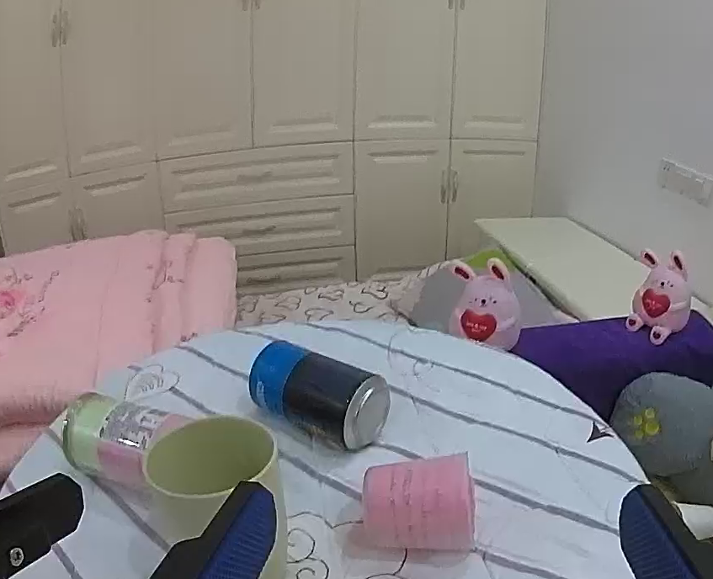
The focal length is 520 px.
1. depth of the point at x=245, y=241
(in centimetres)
210.0
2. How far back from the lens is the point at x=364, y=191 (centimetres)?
210.0
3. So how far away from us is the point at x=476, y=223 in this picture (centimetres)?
183.1
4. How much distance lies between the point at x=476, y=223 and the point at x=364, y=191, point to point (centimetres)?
50.6
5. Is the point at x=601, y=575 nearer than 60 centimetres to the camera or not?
Yep.
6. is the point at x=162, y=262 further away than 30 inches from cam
Yep.
